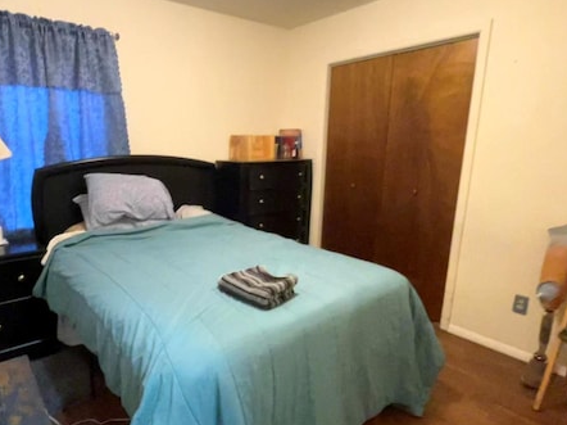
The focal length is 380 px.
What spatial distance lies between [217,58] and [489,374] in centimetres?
293

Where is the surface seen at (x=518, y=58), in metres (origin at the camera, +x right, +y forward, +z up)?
(1.31, 2.36, 0.87)

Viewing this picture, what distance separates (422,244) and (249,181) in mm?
1376

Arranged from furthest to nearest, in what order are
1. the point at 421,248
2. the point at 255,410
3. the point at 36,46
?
the point at 421,248 > the point at 36,46 > the point at 255,410

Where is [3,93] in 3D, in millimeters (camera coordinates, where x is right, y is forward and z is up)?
(-1656, 2037, 707)

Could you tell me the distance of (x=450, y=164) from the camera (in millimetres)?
2709

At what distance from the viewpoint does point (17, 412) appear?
943 millimetres

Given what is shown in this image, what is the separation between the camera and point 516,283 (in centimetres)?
250

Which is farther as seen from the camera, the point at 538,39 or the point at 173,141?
the point at 173,141

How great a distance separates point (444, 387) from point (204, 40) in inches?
115

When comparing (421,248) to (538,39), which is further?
(421,248)

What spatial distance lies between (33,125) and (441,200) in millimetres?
2739

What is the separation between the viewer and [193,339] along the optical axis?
3.73 feet

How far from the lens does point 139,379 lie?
1.11 m

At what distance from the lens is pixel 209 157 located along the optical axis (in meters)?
3.21

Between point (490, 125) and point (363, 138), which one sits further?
point (363, 138)

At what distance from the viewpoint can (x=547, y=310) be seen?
2128mm

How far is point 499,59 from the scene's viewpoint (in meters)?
2.43

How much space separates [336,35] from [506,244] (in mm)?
2017

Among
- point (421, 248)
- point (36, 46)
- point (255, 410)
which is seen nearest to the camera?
point (255, 410)

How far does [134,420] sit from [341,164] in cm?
268

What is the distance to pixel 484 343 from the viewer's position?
8.69 feet

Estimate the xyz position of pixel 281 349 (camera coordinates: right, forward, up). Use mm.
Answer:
(-12, 1225, -447)
